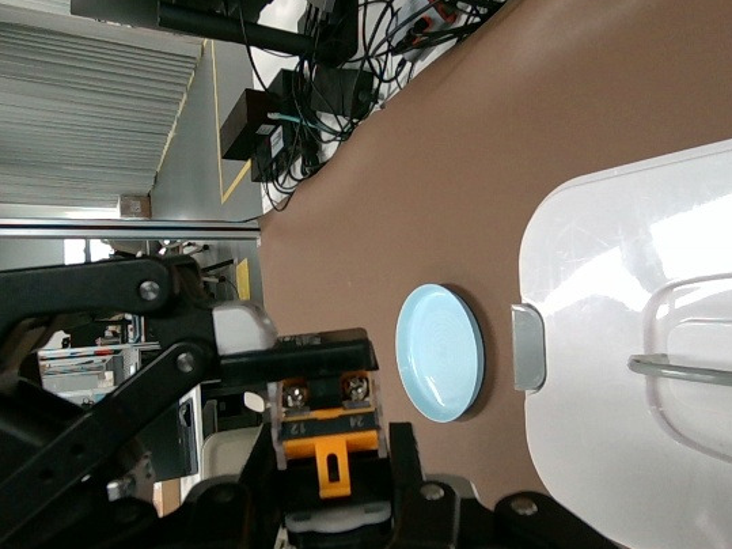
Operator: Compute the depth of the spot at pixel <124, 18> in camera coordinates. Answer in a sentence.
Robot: The estimated depth of the spot at pixel <124, 18> from the camera is 93.2 centimetres.
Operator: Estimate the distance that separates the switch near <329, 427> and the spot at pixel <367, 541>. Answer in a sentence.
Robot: The direct distance between the switch near <329, 427> and the spot at pixel <367, 541> works out to 2.8 centimetres.
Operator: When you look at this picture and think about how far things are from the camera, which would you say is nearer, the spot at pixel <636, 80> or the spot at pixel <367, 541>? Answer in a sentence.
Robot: From the camera's viewpoint, the closer of the spot at pixel <636, 80> and the spot at pixel <367, 541> is the spot at pixel <367, 541>.
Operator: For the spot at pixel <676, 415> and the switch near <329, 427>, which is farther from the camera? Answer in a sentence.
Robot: Of the spot at pixel <676, 415> and the switch near <329, 427>, the one with the larger depth is the spot at pixel <676, 415>.
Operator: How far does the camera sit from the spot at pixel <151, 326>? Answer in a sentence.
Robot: The scene depth at the spot at pixel <151, 326> is 13.3 centimetres.
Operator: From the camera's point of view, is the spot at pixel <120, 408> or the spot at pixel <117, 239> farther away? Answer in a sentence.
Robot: Of the spot at pixel <117, 239> and the spot at pixel <120, 408>, the camera is farther from the spot at pixel <117, 239>.
